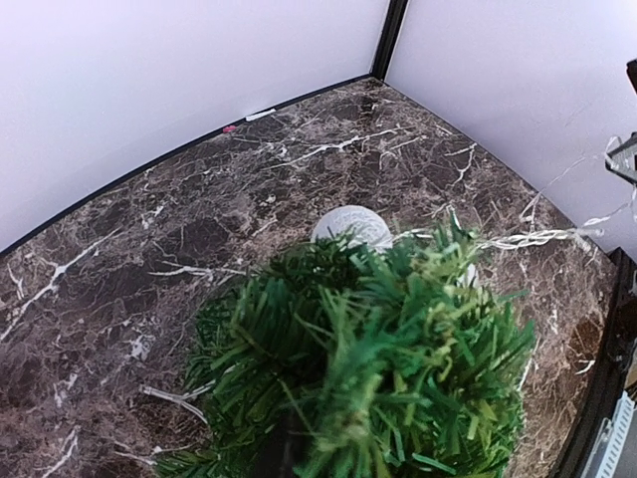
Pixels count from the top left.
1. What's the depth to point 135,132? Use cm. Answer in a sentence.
The estimated depth of point 135,132 from the camera is 46 centimetres.
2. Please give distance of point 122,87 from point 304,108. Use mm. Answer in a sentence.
The segment joining point 122,87 and point 304,108 has a length of 341 millimetres.
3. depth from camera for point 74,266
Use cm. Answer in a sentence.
Point 74,266 sits 37 centimetres from the camera.
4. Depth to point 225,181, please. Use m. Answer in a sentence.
Point 225,181 is at a depth of 0.48 metres.
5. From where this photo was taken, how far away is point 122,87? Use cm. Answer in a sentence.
From the lens, point 122,87 is about 39 centimetres away.
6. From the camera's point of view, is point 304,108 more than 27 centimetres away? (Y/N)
Y
